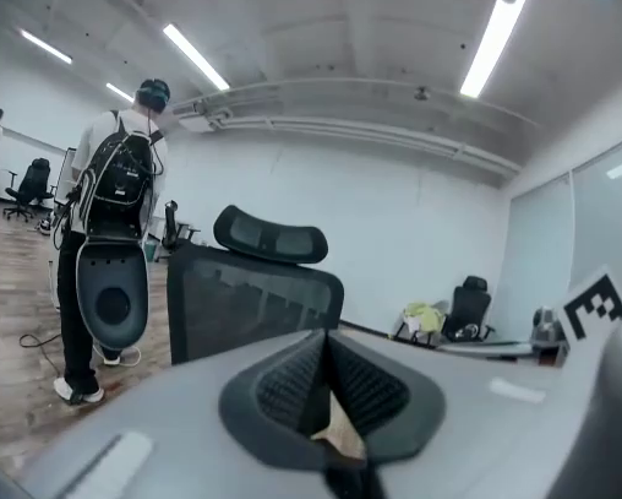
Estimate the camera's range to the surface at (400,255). 2.44 m
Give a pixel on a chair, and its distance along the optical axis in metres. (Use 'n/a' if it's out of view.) (249,307), 0.50 m
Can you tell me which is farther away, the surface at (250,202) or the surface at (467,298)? the surface at (250,202)
